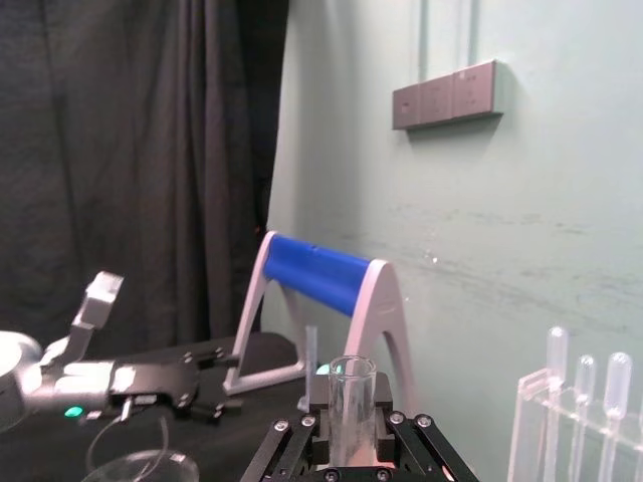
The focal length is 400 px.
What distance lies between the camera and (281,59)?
127.1 centimetres

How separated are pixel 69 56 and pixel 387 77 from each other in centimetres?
87.4

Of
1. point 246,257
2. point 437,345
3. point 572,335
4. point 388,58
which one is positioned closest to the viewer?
point 572,335

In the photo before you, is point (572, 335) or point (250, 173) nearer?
point (572, 335)

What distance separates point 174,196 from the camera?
3.734ft

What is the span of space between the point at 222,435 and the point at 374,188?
26.87 inches

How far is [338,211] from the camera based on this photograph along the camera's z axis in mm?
1173

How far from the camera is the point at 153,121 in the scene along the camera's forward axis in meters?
1.154

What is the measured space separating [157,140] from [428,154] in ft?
2.569

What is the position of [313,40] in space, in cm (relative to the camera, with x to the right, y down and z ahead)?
(-3.6, -63.9, 121.4)

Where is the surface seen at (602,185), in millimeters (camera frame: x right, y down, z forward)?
(408, -92, 578)

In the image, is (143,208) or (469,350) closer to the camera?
(469,350)

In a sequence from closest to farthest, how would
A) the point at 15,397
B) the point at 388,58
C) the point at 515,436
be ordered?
the point at 515,436
the point at 15,397
the point at 388,58

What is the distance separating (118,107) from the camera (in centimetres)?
113.7

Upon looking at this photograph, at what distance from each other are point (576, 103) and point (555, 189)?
0.431ft

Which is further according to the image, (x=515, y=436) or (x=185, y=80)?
(x=185, y=80)

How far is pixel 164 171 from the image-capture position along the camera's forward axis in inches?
45.32

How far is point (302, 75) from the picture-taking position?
4.229 ft

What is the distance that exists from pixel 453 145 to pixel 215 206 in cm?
58.1

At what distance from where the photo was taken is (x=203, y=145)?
1.038 m

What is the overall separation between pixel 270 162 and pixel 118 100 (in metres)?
0.472

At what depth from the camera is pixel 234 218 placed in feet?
3.338

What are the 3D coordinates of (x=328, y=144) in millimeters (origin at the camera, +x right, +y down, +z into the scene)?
(8, -311, 1190)
